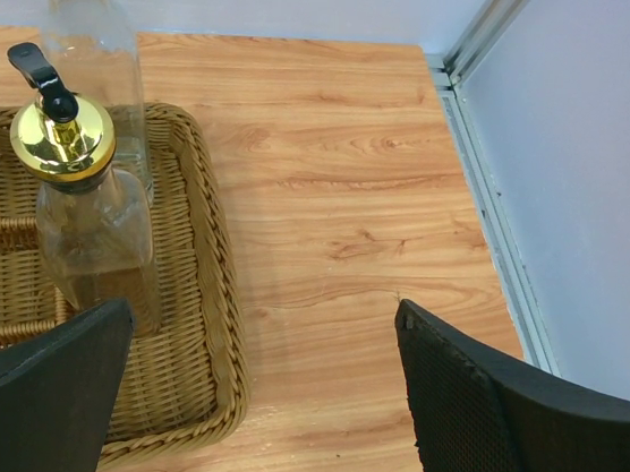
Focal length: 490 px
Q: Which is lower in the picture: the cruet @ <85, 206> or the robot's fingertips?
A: the robot's fingertips
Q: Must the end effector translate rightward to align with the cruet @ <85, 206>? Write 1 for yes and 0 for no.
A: 0
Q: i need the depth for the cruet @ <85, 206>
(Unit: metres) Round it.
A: 0.20 meters
